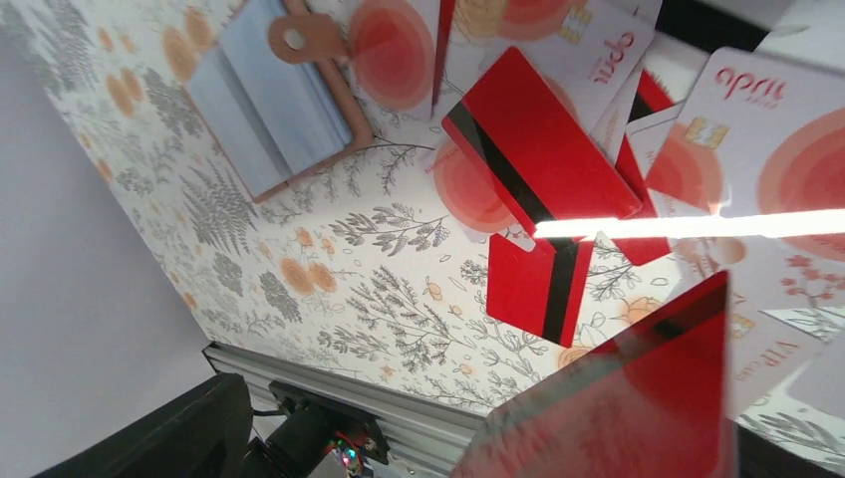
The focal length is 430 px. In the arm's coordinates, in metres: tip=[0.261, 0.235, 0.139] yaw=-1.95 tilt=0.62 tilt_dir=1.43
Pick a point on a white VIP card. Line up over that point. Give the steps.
White VIP card: at (585, 57)
Where the gripper would land: (607, 185)
Gap right in the picture ≈ -0.018 m
Gap up in the picture ≈ 0.050 m
Picture right, in the arm's axes = (cos(yaw), sin(yaw)) = (cos(-1.95), sin(-1.95)) = (-0.370, -0.929)
Picture up, in the arm's axes = (-sin(yaw), cos(yaw)) = (0.929, -0.370)
Move = gap right · picture right + gap up · picture up = -0.018 · (-0.370, -0.929) + 0.050 · (0.929, -0.370) = (0.053, -0.002) m
New position = tip + move = (0.261, 0.235) + (0.053, -0.002) = (0.314, 0.233) m
Length of the move = √(0.053² + (-0.002)²) = 0.053 m
Lined up before moving (within 0.02 m)? 0.053 ≥ 0.02, so no
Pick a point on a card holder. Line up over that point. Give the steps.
Card holder: at (268, 94)
Where the gripper would land: (607, 185)
Gap right in the picture ≈ -0.202 m
Gap up in the picture ≈ 0.016 m
Picture right, in the arm's axes = (cos(yaw), sin(yaw)) = (cos(-1.95), sin(-1.95)) = (-0.370, -0.929)
Picture up, in the arm's axes = (-sin(yaw), cos(yaw)) = (0.929, -0.370)
Move = gap right · picture right + gap up · picture up = -0.202 · (-0.370, -0.929) + 0.016 · (0.929, -0.370) = (0.090, 0.182) m
New position = tip + move = (0.261, 0.235) + (0.090, 0.182) = (0.351, 0.417) m
Length of the move = √(0.090² + 0.182²) = 0.203 m
Lined up before moving (within 0.02 m)? 0.203 ≥ 0.02, so no
